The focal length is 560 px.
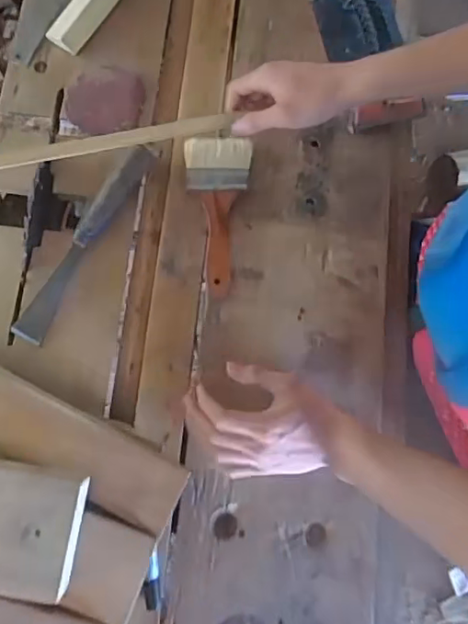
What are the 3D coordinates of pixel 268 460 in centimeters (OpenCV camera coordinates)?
(3.3, 14.0, 58.5)

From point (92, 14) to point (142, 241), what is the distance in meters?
0.293

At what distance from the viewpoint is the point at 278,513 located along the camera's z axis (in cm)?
63.2

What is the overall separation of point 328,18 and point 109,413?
53.9cm

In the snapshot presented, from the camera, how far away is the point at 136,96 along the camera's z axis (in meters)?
0.650

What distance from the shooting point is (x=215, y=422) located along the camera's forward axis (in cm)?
56.6

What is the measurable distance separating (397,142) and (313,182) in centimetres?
11.1

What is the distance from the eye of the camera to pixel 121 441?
22.25 inches

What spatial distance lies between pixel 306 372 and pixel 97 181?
323 mm

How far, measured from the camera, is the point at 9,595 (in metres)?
0.502

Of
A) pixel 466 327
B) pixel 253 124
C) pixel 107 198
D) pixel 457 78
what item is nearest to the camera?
pixel 466 327

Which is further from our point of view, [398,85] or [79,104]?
[79,104]

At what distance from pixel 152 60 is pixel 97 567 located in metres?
0.553

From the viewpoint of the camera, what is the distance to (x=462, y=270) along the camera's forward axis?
0.444m

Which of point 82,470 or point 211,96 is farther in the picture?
point 211,96

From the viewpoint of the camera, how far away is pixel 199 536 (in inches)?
24.54

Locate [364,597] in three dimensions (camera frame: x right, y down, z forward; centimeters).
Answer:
(13.2, 28.1, 63.5)

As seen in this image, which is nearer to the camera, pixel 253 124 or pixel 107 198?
pixel 253 124

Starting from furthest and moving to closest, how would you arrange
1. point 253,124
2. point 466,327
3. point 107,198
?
point 107,198, point 253,124, point 466,327

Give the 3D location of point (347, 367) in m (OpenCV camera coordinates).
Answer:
(0.123, 0.055, 0.632)

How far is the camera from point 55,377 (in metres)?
0.622

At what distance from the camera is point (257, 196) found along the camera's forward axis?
64.4 cm

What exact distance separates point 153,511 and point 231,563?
11.9 centimetres
